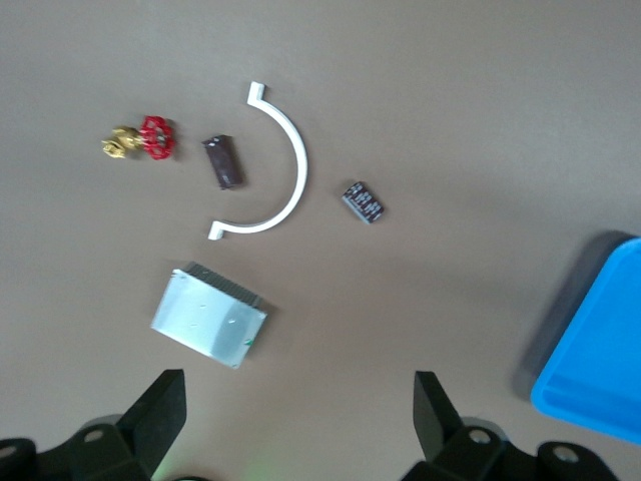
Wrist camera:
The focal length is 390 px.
To reach the dark brown cylindrical electrolytic capacitor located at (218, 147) from the image centre, should the gripper move towards or away from the image's right edge?

Away from.

If the wrist turned the camera away from the dark brown cylindrical electrolytic capacitor, would it be turning right or left?

Right.

From the camera's view, does the white curved clip add to the count of things on the gripper's left side?

Yes.

